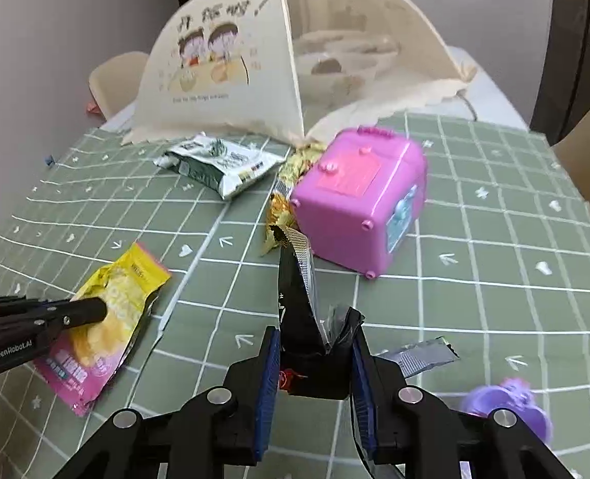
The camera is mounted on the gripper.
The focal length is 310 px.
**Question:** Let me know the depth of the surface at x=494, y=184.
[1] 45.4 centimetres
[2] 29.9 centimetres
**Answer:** [2]

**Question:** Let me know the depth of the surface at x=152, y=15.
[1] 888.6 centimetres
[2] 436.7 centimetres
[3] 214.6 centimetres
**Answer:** [3]

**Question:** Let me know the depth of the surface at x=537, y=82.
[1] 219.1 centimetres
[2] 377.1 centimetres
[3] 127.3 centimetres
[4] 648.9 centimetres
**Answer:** [3]

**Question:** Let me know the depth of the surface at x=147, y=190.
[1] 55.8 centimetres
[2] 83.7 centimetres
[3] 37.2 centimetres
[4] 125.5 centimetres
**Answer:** [3]

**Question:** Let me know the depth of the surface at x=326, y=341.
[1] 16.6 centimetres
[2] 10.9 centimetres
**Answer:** [2]

